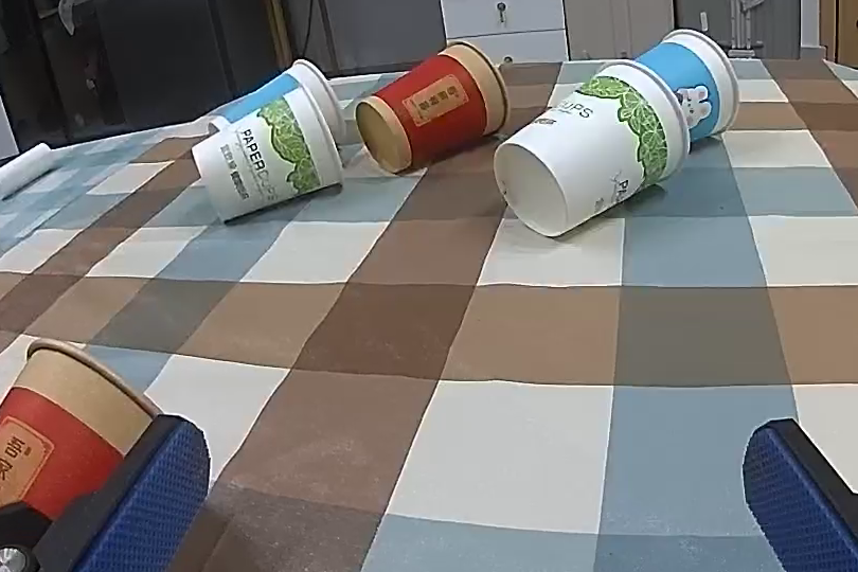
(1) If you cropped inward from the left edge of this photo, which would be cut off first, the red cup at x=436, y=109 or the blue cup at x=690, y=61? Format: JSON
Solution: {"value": "the red cup"}
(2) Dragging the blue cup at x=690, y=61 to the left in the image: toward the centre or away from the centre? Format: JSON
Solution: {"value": "toward the centre"}
